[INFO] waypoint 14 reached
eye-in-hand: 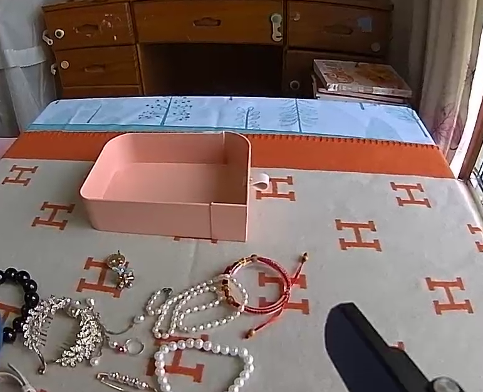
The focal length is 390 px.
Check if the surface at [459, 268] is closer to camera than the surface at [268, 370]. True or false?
false
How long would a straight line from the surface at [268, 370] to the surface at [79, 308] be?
17.7cm
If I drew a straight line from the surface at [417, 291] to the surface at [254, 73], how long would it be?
132.7cm
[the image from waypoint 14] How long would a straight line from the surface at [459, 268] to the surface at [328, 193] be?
17.9cm
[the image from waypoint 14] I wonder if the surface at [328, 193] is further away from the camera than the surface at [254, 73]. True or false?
false
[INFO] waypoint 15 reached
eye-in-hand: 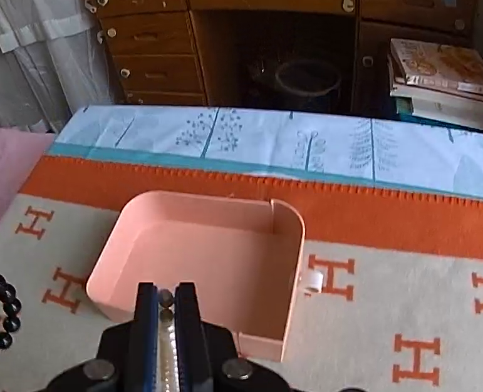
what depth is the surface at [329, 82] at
127.7cm
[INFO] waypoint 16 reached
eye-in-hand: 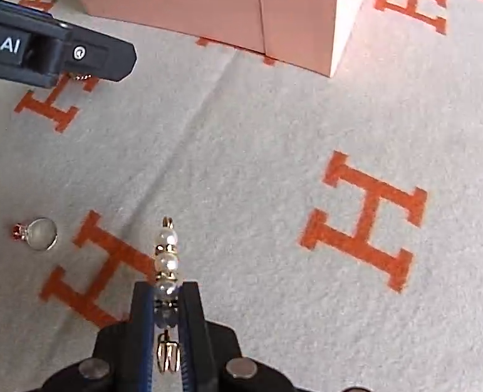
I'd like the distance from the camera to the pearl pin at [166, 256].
12.9cm
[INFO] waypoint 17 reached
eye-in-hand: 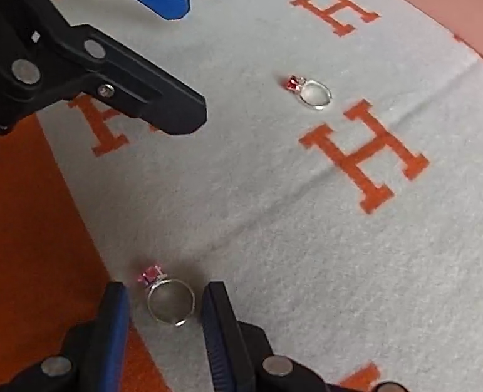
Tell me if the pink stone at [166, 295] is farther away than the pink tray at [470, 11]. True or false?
false
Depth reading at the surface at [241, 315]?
12.7cm
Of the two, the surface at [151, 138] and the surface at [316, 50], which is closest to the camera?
the surface at [151, 138]
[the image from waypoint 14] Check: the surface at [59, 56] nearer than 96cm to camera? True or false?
false
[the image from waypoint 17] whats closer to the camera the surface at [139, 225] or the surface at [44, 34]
the surface at [44, 34]
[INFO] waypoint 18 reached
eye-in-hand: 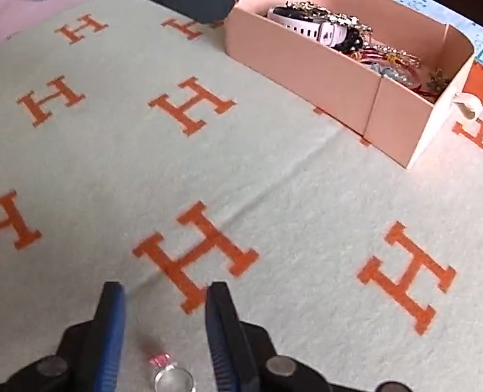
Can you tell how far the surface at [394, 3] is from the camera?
28.1cm
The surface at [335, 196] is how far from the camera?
20.9cm
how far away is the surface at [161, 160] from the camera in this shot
22.0cm
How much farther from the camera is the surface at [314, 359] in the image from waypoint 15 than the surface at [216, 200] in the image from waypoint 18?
9.6cm
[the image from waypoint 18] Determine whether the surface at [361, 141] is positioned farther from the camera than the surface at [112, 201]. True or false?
true
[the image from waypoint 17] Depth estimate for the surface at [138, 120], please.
17.2cm
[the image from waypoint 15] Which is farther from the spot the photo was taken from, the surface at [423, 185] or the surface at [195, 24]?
the surface at [195, 24]
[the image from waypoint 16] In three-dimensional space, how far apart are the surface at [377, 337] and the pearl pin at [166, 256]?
8.8cm
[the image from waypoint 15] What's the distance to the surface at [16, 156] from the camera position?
70.7cm
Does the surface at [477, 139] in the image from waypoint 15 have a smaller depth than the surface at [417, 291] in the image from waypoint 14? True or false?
false
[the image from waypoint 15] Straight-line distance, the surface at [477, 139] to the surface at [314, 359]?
37.0cm
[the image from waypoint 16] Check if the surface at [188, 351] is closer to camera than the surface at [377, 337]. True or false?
true
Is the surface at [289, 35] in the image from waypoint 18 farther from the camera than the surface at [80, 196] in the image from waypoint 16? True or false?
true
